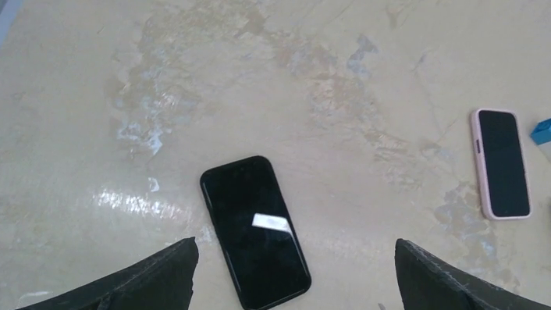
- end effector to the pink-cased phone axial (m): 0.258
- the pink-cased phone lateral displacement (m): right: 0.226
